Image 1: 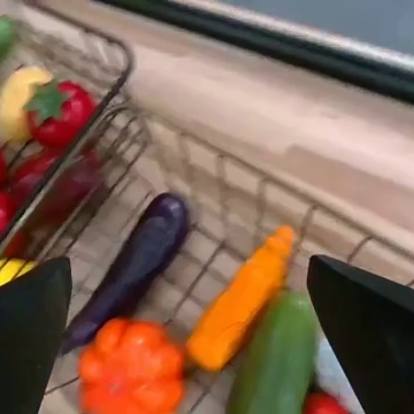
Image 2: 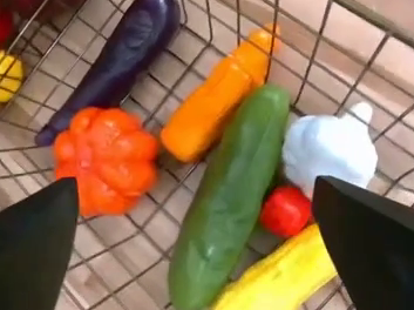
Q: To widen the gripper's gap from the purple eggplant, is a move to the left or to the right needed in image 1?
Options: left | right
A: right
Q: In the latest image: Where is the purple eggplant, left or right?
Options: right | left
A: left
